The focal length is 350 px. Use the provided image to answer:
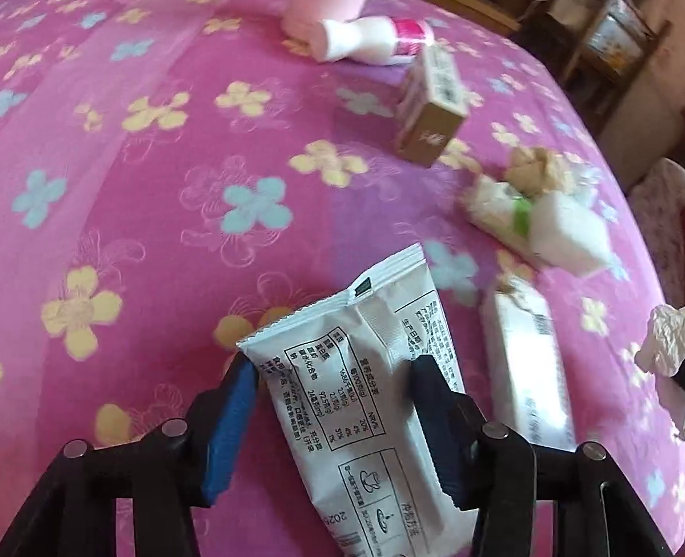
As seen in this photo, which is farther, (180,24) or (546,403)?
(180,24)

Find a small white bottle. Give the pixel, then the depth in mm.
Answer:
(373,38), 244 mm

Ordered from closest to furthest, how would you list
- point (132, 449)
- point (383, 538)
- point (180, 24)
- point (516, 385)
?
point (132, 449) < point (383, 538) < point (516, 385) < point (180, 24)

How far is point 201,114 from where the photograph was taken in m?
0.191

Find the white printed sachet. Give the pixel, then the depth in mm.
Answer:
(368, 419), 113 mm

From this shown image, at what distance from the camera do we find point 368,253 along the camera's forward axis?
178 mm

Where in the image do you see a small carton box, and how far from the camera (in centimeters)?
(430, 115), 19.1 centimeters

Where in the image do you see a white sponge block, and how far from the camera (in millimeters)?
[565, 236], 174 millimeters

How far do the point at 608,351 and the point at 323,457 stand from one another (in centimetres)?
23.0

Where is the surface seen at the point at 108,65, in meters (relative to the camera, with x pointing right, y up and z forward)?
(-0.182, 0.167, 0.192)

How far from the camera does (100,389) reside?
0.363 feet

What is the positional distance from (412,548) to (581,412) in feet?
0.482

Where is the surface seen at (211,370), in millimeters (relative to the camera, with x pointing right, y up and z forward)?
(-52, -36, 130)

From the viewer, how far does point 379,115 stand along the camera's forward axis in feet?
0.789

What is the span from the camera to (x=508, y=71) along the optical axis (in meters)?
0.417

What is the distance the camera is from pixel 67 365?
0.109 m

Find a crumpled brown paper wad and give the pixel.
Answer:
(539, 170)

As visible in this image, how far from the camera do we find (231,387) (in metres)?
0.095

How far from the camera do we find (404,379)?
0.118 metres

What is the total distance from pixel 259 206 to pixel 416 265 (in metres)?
0.084

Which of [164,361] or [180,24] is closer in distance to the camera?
[164,361]

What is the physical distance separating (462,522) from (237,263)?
5.82 inches
